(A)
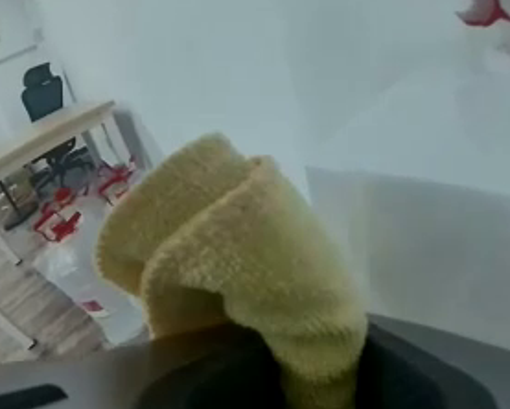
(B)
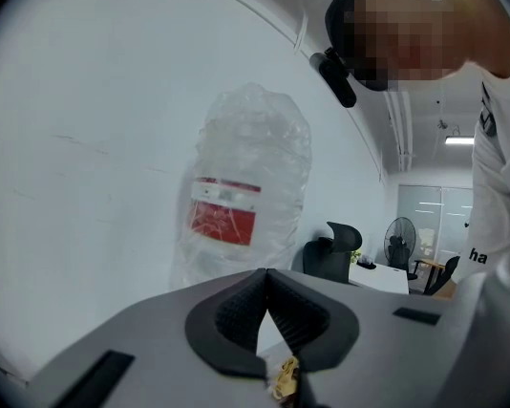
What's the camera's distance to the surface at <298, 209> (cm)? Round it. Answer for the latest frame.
25
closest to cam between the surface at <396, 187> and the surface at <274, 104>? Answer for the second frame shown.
surface at <274, 104>
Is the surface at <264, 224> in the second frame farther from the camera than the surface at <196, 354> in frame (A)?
Yes.
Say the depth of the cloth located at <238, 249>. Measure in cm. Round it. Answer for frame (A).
7
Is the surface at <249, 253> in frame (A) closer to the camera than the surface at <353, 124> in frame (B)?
Yes.
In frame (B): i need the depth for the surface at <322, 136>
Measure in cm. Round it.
73
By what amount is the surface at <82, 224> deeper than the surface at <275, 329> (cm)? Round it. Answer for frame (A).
85
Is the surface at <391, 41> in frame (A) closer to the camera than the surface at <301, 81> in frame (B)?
Yes.
